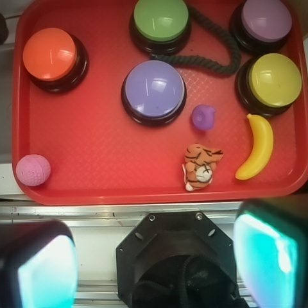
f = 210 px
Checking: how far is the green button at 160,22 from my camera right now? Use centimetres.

26.8 cm

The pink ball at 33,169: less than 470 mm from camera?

yes

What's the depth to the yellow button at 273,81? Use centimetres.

26.0 cm

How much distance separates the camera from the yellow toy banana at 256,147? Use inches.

10.7 in

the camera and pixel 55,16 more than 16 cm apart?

yes

